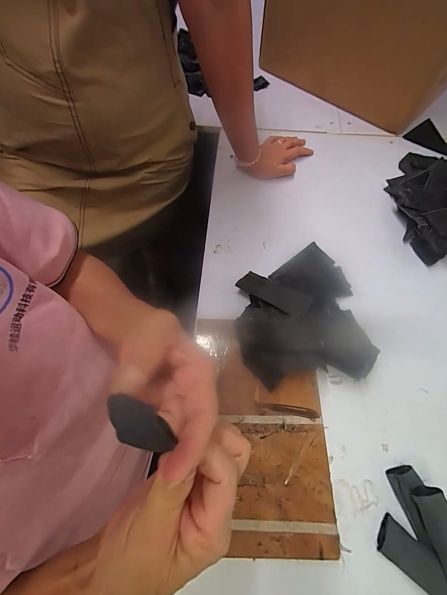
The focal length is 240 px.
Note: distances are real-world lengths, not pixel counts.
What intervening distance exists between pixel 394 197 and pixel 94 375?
0.595 m

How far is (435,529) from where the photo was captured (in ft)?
0.889

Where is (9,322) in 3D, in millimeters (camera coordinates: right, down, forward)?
(-171, 17, 198)

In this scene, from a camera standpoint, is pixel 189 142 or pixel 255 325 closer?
pixel 255 325

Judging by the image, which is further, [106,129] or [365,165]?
[365,165]

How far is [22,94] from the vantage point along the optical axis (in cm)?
32.4

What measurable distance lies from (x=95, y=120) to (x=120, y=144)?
52 mm

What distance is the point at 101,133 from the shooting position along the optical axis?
0.378 meters

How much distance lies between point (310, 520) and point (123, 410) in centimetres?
29.8

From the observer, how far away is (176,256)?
726 mm

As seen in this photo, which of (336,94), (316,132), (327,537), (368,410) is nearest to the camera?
(327,537)

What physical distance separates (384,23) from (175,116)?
49.6 cm

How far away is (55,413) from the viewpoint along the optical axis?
0.707 ft

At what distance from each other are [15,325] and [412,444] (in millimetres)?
480

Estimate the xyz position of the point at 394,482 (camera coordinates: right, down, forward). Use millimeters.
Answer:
(213, 226, 315)

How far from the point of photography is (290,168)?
0.489 metres

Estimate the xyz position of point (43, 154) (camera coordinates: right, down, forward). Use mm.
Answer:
(-336, -273, 434)

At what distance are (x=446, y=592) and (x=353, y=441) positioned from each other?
0.455ft

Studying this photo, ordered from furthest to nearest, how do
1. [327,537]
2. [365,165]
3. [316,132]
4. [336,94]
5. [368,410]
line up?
[336,94]
[316,132]
[365,165]
[368,410]
[327,537]

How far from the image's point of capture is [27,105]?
0.334 m

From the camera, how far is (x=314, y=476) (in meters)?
0.316

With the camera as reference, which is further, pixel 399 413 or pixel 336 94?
pixel 336 94

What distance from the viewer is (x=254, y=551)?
0.967ft
